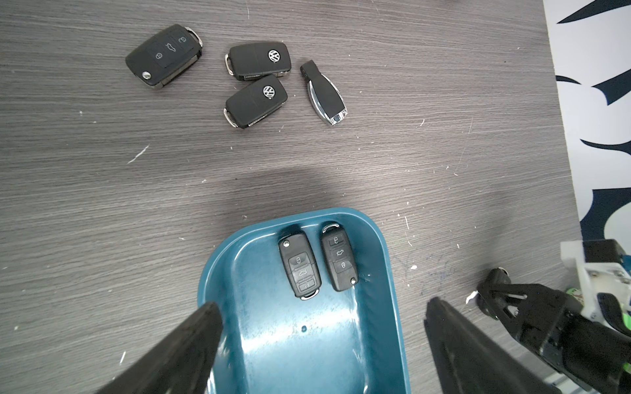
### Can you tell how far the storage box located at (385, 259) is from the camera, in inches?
Roughly 8 in.

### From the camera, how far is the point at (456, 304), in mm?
I'd estimate 315 mm.

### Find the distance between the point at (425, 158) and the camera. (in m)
Maybe 0.32 m.

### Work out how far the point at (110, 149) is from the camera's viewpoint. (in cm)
It's roughly 21 cm from the lens.

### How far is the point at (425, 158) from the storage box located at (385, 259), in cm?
Approximately 18 cm.

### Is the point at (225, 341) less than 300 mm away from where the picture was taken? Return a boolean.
True

